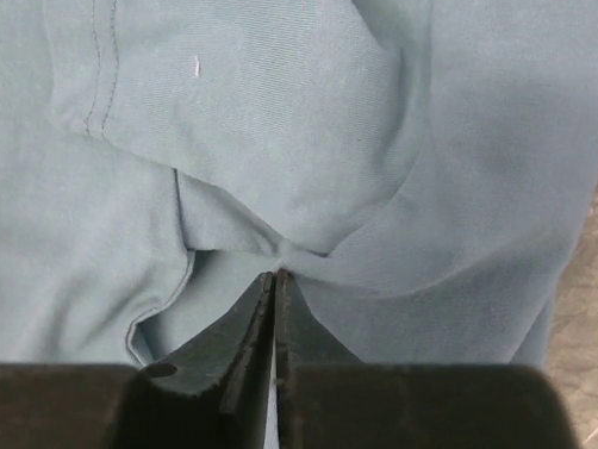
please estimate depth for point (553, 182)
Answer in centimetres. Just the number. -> 13.5
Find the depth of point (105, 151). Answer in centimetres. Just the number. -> 17.4
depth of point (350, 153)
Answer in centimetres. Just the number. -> 14.4
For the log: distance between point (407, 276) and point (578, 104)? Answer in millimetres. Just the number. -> 68
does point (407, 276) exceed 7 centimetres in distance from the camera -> Yep.
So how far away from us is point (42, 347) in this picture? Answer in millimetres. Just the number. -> 177
